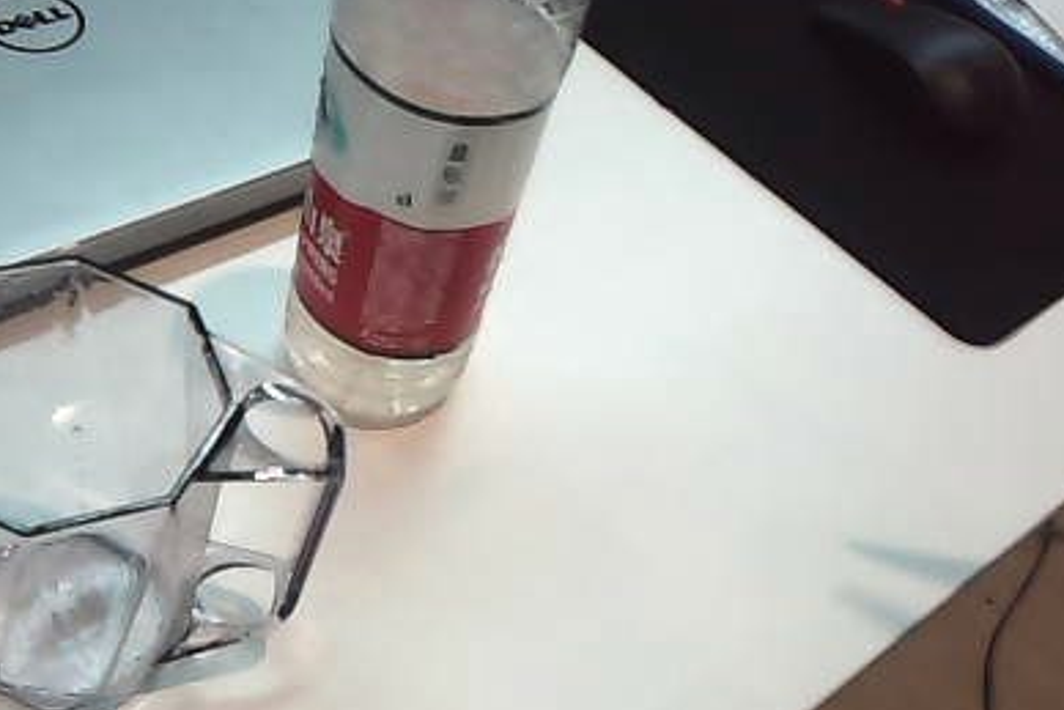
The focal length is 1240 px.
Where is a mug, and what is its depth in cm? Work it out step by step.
Location: (83, 453)
Endpoints: (54, 260), (178, 661)
Span in the image = sqrt((178 - 54)**2 + (661 - 260)**2) = 420 px
True span ~ 11.1 cm
Depth = focal length * true span / span in the image = 1240 * 11.1 / 420 = 32.8 cm
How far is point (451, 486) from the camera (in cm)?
40.7
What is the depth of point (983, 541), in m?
0.432
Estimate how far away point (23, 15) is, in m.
0.480
